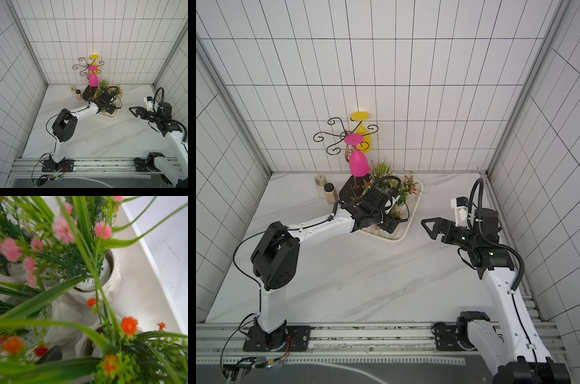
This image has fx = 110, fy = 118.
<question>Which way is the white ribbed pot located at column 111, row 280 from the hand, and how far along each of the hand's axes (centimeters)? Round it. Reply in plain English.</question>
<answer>In the tool frame, the white ribbed pot located at column 111, row 280 is offset from the fingertips by 0 cm right, 4 cm up and 6 cm forward.</answer>
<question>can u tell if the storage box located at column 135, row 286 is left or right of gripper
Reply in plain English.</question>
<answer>For alignment with the storage box located at column 135, row 286, the direction of travel is right.</answer>
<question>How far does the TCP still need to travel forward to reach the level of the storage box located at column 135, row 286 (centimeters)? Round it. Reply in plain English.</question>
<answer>The fingertips would draw even with the storage box located at column 135, row 286 after a forward move of 12 cm.</answer>
